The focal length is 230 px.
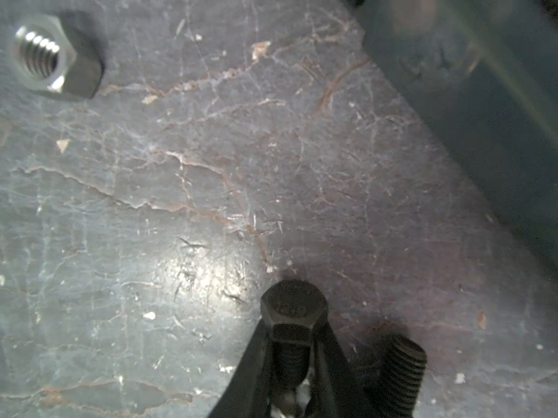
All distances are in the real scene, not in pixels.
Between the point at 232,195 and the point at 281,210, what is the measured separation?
2.0cm

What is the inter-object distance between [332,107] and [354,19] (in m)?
0.029

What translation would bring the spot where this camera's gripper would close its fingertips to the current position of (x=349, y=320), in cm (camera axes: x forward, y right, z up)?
(0.0, 2.4, 0.4)

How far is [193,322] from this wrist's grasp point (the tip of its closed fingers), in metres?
0.043

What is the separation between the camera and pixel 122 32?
0.298ft

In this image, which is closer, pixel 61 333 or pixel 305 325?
pixel 305 325

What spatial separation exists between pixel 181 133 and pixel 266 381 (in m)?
0.085

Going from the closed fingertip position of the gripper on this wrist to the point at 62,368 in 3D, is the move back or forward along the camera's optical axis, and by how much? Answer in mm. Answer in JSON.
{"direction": "forward", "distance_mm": 23}

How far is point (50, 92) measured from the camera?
3.47 inches

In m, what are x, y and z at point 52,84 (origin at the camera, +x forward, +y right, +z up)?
(0.086, -0.079, 0.041)

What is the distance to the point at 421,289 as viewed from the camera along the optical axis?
0.295 feet

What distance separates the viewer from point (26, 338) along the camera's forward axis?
120 mm

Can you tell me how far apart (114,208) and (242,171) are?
57mm

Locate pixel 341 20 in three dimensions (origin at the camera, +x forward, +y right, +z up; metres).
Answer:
(0.079, 0.022, 0.063)

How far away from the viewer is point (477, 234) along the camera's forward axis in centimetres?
8.4

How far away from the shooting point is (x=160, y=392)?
11.4cm

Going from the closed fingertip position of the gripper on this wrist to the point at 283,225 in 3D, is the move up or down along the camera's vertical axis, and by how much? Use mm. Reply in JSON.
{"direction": "up", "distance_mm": 41}

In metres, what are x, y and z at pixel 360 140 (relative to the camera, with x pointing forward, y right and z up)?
(0.085, 0.031, 0.024)

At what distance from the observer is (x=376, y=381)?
98mm

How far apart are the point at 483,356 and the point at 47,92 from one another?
191 mm

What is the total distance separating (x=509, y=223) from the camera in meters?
0.081

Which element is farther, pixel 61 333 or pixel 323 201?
pixel 61 333

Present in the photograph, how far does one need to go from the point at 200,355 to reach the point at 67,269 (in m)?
0.068

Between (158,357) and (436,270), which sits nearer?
(436,270)

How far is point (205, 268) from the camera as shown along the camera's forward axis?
0.332 feet
